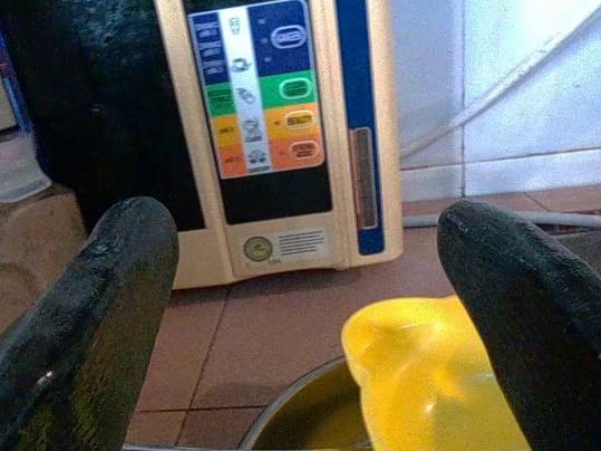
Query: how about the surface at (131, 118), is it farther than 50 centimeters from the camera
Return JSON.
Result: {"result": false}
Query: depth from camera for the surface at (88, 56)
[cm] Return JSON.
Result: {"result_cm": 25.7}
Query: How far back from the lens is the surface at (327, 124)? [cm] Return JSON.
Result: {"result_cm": 27.3}
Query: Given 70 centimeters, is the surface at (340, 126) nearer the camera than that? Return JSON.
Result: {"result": true}
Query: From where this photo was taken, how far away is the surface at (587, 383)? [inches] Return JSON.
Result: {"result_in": 2.5}
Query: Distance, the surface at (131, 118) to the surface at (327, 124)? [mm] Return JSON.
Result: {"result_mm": 120}
